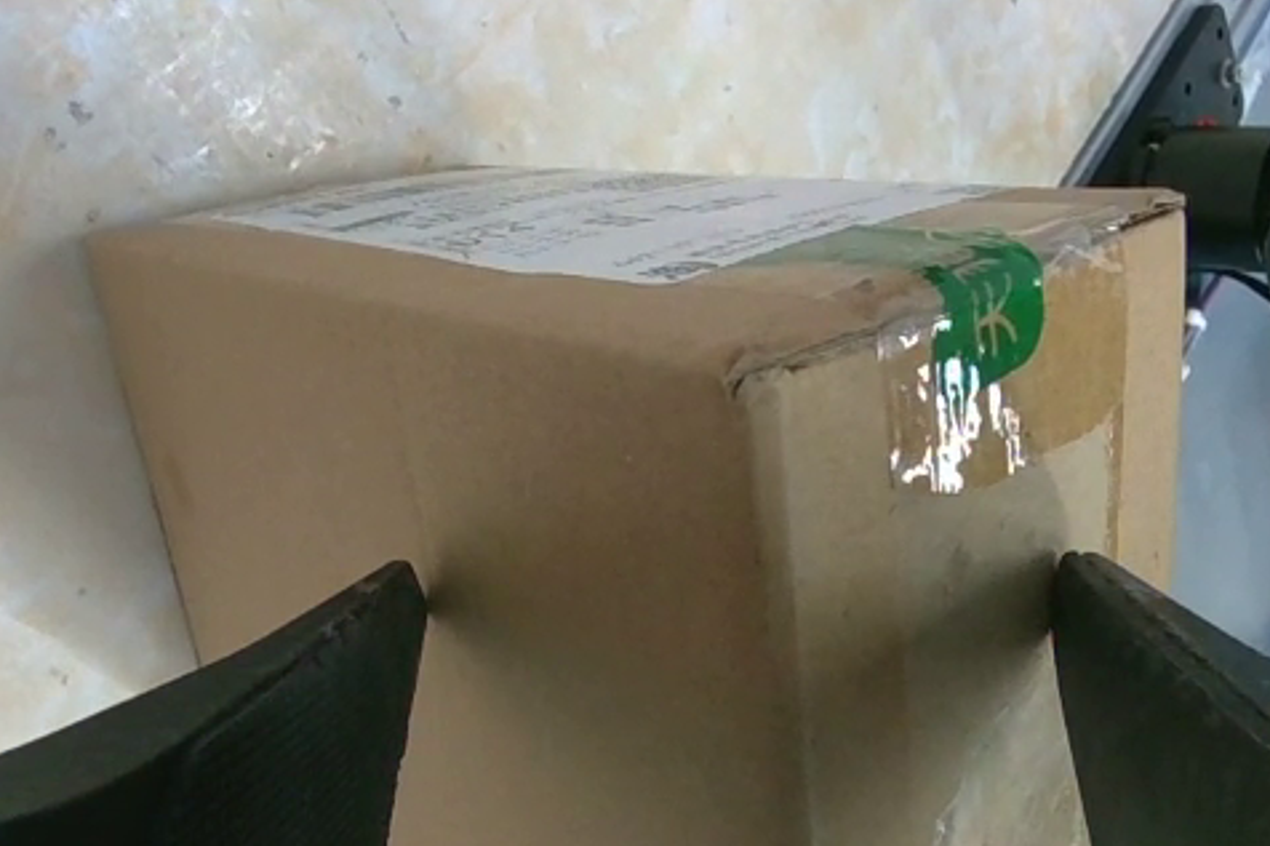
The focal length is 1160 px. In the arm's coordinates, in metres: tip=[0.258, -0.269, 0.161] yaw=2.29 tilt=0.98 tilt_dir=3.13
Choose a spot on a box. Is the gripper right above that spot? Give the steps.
Box: pixel (735, 423)
Where the gripper would land: (742, 584)
Offset right in the image ≈ -0.032 m
Offset up in the image ≈ 0.030 m
Image right, in the arm's axes = (cos(yaw), sin(yaw)) = (cos(2.29), sin(2.29)) = (-0.659, 0.752)
Image up, in the arm's axes = (-sin(yaw), cos(yaw)) = (-0.752, -0.659)
Move = offset right * image right + offset up * image up = -0.032 * (-0.659, 0.752) + 0.030 * (-0.752, -0.659) = (-0.001, -0.044) m
Goal = tip + move = (0.258, -0.269) + (-0.001, -0.044) = (0.257, -0.313) m
Distance to move = sqrt((-0.001)^2 + (-0.044)^2) = 0.044 m
Lined up (within 0.02 m)? 0.044 >= 0.02, so no
